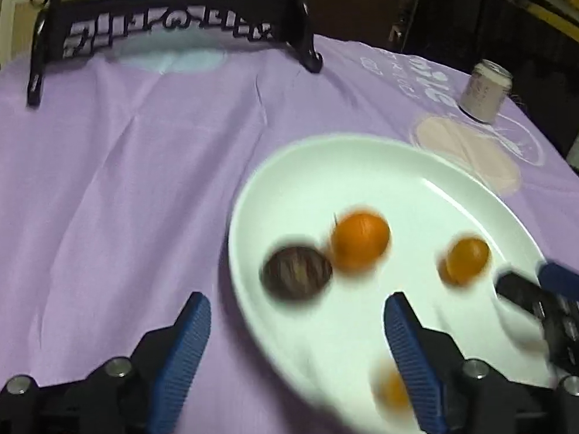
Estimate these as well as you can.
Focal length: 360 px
The large bumpy-skinned orange mandarin at (362, 234) less wide than 8.9 cm? (Y/N)
Answer: Y
Camera distance of the pale can?
Answer: 46.3 cm
What's the distance from my viewpoint to the fruit at (466, 260)?
Answer: 23.5 cm
